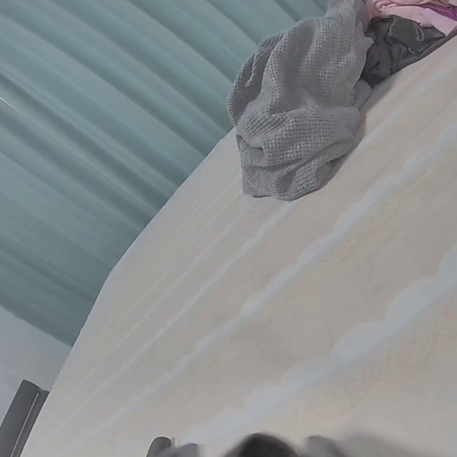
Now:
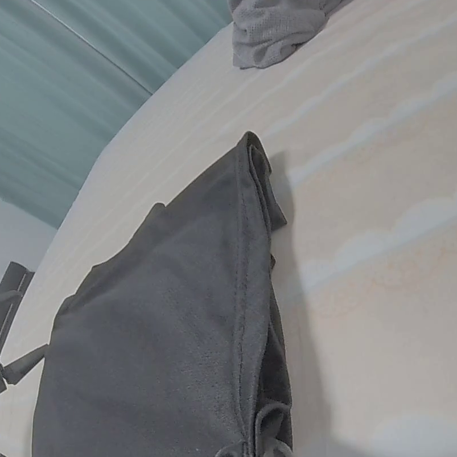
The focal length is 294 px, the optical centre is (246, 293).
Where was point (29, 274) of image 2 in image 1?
[41, 395]
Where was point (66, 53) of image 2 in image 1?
[67, 172]
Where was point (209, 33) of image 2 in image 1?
[208, 145]
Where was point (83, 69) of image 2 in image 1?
[85, 188]
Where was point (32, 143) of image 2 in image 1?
[40, 261]
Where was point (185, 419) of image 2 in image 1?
out of view
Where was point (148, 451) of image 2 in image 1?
out of view
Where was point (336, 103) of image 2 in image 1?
out of view
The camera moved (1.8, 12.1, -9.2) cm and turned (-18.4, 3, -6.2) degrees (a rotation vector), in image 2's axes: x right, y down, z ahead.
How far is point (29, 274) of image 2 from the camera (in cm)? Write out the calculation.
Same point in image 1: (41, 395)
Lens distortion: too large to triangulate
Depth by eye ≈ 210.4 cm
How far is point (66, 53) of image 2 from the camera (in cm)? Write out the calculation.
Same point in image 1: (67, 172)
Lens distortion: too large to triangulate
Depth by eye ≈ 115.4 cm
